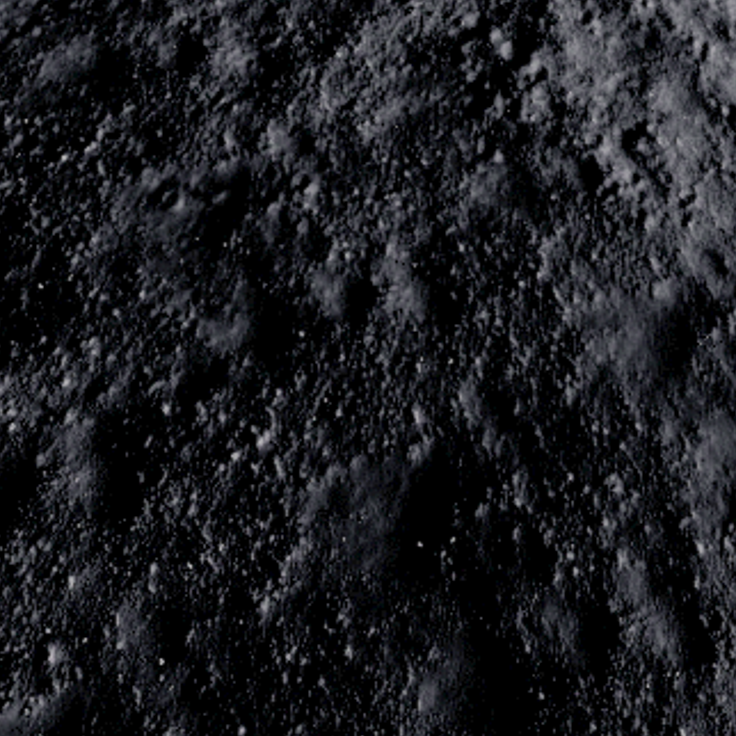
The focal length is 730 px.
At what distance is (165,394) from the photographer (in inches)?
304

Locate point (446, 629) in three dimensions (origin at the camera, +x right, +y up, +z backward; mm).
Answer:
(694, -2392, -7742)

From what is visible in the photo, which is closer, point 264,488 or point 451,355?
point 264,488

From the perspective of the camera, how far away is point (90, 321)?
7.72 meters

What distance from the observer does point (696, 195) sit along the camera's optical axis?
1089cm

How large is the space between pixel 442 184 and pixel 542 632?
5224 millimetres

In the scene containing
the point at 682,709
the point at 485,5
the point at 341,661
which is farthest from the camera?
the point at 485,5

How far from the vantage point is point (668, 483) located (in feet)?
29.3

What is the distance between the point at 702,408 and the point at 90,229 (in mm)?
7542

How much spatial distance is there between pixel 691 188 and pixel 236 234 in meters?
6.79

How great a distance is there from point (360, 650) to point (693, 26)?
1153 cm

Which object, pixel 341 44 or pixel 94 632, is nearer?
pixel 94 632

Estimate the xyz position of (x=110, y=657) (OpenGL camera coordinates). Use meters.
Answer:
(-2.32, -2.49, -6.89)

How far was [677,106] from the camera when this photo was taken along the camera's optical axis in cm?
1157

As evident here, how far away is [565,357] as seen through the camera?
30.1 ft

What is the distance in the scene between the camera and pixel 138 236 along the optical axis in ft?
26.8

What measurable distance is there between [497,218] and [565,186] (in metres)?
1.29

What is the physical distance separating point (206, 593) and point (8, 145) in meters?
5.52

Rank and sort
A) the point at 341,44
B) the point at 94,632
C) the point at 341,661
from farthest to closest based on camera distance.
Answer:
the point at 341,44
the point at 341,661
the point at 94,632

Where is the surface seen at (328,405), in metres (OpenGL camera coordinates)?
(-0.47, -0.34, -8.16)

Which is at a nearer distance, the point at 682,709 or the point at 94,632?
the point at 94,632

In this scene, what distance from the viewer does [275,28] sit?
9710 mm

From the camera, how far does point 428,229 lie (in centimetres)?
928
